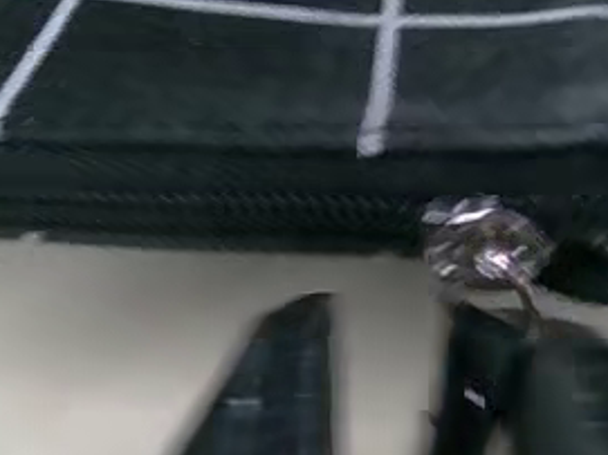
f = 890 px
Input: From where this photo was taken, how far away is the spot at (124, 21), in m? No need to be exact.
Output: 0.11 m, roughly.
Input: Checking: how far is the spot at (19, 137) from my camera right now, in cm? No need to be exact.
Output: 10 cm from the camera.
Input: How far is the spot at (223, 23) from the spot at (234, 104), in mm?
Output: I'd say 18 mm.
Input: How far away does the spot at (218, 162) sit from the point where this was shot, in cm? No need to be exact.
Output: Approximately 9 cm.
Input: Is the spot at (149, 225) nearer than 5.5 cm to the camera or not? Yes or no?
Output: no
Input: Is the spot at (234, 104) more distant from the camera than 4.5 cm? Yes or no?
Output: yes
